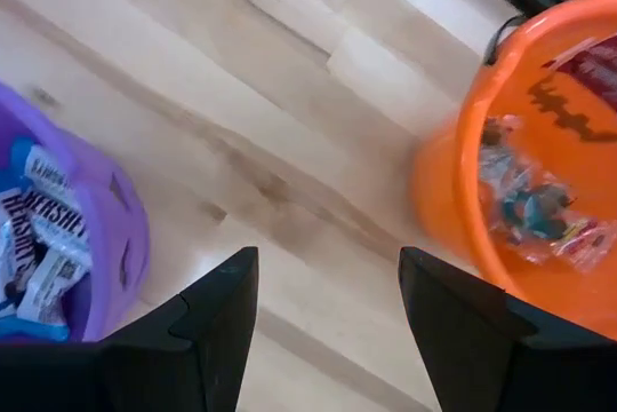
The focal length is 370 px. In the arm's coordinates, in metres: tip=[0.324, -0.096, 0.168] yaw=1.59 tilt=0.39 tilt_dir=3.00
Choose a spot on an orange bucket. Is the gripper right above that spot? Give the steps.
Orange bucket: pixel (562, 161)
Going straight down, the gripper lands at: (301, 232)
Offset right in the image ≈ 0.190 m
Offset up in the image ≈ 0.052 m
Image right, in the arm's axes = (cos(yaw), sin(yaw)) = (cos(1.59), sin(1.59)) = (-0.019, 1.000)
Image up, in the arm's axes = (-sin(yaw), cos(yaw)) = (-1.000, -0.019)
Move = offset right × image right + offset up × image up = 0.190 × (-0.019, 1.000) + 0.052 × (-1.000, -0.019) = (-0.056, 0.189) m
Goal = tip + move = (0.324, -0.096) + (-0.056, 0.189) = (0.268, 0.093) m
Length of the move = √((-0.056)² + 0.189²) = 0.197 m
Lined up (within 0.02 m)? 0.197 ≥ 0.02, so no
